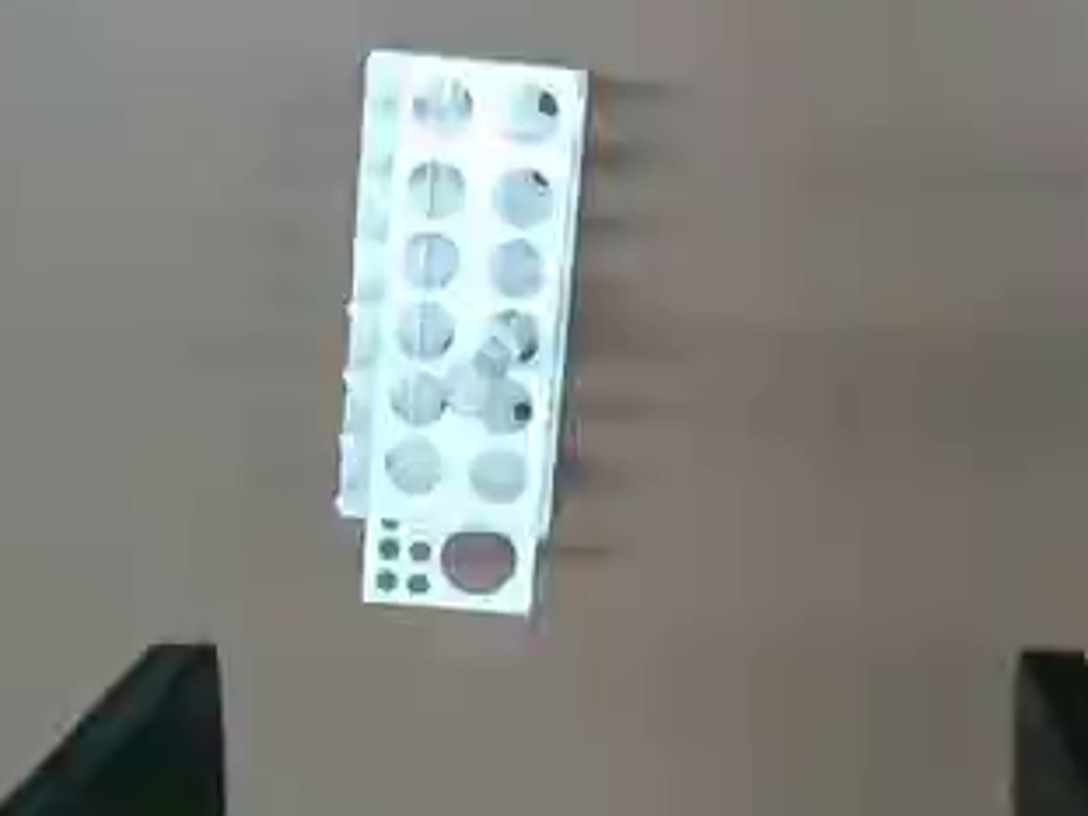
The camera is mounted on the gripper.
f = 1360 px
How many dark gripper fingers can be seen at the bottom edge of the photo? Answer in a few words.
Two fingers
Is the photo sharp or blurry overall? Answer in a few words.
Blurry and low-detail
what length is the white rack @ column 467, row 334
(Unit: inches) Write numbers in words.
Nine inches.
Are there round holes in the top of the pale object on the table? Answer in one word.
Yes
